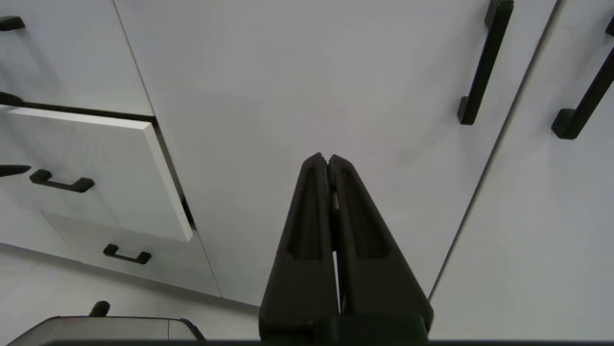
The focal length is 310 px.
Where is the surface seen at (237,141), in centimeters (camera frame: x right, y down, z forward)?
(-8.7, -3.9, 37.5)

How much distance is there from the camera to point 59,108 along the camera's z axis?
42.4 cm

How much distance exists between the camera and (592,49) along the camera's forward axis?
0.24 m

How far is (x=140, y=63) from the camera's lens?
0.34 metres

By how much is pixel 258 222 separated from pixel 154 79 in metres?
0.23

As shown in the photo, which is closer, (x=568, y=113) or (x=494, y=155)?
(x=568, y=113)

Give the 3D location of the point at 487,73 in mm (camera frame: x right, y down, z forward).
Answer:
(139, -79, 247)

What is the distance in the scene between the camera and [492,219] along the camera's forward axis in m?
0.36

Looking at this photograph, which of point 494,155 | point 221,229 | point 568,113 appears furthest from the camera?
point 221,229

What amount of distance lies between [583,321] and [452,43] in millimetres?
440

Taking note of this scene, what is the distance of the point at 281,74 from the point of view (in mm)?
309

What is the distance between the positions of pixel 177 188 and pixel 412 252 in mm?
348

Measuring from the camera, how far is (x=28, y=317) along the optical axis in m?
0.72

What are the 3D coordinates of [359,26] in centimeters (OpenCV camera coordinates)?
(4.1, -12.5, 26.5)

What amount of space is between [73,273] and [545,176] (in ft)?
3.27

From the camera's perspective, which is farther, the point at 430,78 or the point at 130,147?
the point at 130,147

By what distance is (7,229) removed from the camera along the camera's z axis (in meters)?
0.71

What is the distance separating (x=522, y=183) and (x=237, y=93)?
1.016ft

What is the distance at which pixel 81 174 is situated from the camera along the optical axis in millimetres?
475

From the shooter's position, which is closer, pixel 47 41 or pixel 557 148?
pixel 557 148

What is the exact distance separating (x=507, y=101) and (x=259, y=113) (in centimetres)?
23.7

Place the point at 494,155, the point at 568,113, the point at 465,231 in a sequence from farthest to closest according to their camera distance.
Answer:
the point at 465,231 > the point at 494,155 > the point at 568,113

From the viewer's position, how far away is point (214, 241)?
518 millimetres
